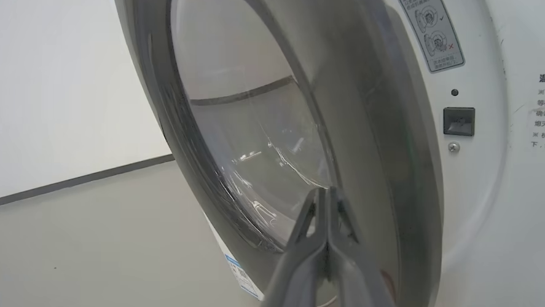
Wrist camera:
How far is it from the latch socket @ (459, 120) over to pixel (443, 47)?
Answer:
2.1 inches
does the latch socket @ (459, 120) sit closer to the lens than pixel (163, 285) does
Write 1 for yes and 0 for no.
Answer:
1
Is it more than 30 inches from the camera to pixel (169, 109)? Write 1 for yes and 0 for no.
Answer:
0
How far does the camera sit from pixel (443, 47)?
Answer:
7.3 inches
